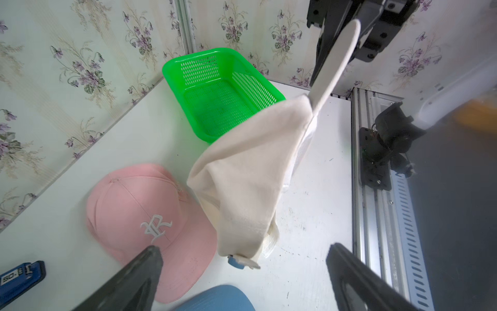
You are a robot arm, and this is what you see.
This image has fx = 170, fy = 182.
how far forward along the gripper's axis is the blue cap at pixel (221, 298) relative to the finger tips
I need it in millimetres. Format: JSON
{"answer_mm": 100}

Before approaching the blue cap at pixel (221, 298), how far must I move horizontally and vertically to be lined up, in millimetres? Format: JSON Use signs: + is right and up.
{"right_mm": -41, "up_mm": -256}

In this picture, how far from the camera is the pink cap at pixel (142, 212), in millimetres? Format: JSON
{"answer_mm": 298}

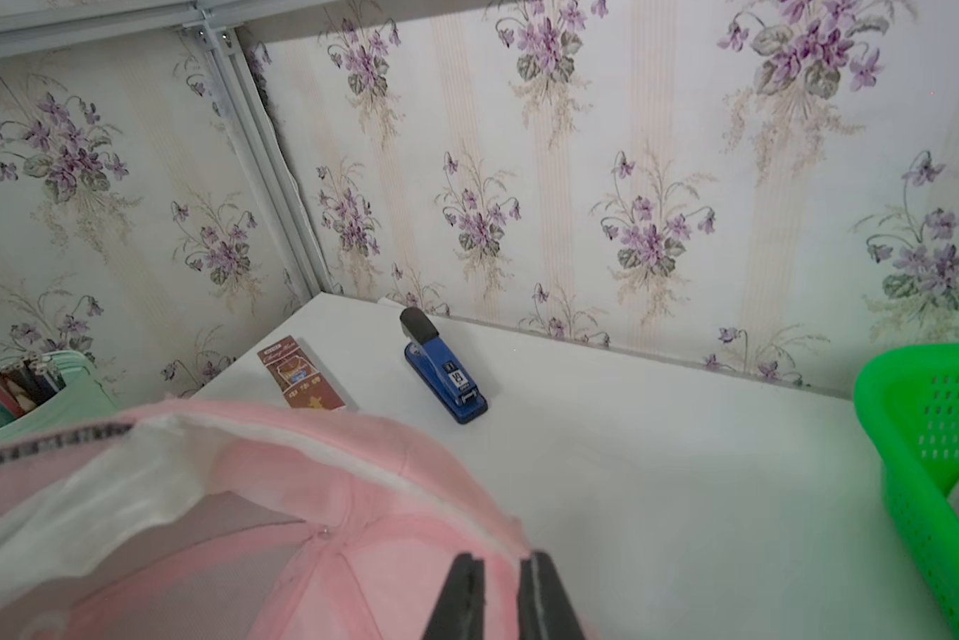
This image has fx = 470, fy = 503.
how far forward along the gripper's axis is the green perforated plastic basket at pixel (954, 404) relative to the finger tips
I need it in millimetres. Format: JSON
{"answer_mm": 216}

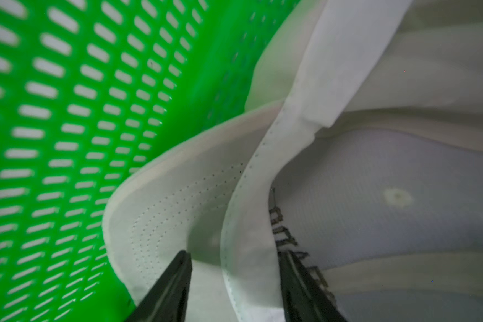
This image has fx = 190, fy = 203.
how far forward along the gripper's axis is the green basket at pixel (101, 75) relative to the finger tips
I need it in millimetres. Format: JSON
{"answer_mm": 18}

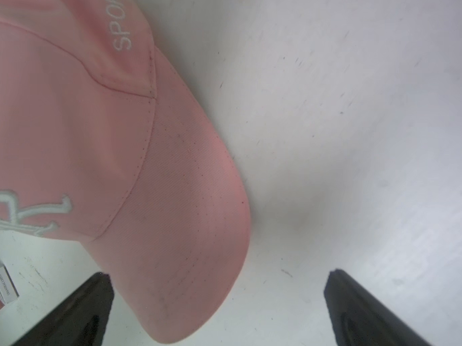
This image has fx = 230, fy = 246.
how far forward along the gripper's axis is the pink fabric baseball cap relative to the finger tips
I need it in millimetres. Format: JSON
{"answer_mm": 34}

